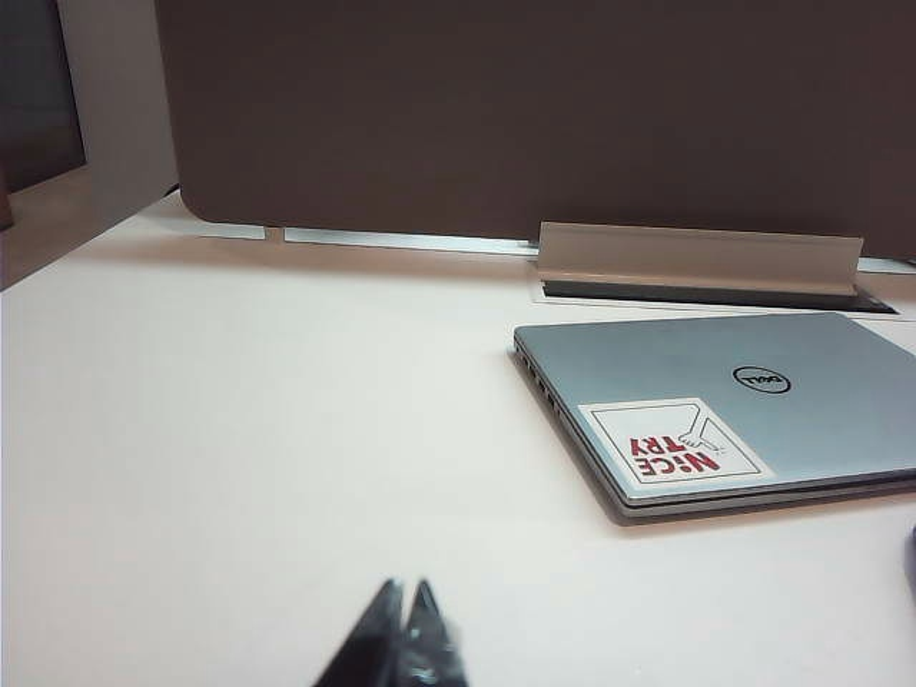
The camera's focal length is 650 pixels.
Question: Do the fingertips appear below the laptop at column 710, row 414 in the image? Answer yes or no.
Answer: Yes.

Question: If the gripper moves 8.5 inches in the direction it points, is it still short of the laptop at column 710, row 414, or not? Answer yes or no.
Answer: yes

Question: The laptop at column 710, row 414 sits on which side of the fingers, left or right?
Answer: That's right.

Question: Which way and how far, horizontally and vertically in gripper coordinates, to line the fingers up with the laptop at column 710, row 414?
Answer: Move the gripper 6.7 inches to the right and 7.0 inches down.

